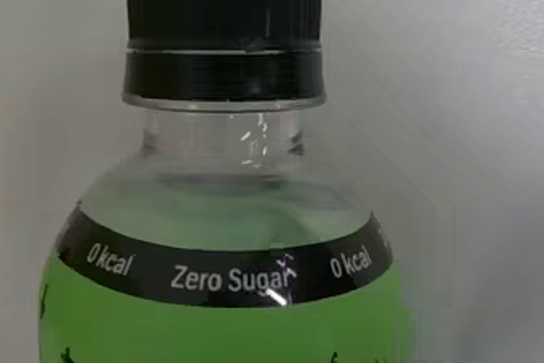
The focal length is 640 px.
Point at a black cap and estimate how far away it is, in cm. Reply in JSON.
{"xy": [203, 21], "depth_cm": 9.2}
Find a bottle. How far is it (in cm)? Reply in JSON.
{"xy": [219, 360], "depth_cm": 8.5}
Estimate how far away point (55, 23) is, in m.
0.138
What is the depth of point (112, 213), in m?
0.096
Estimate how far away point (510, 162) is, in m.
0.132
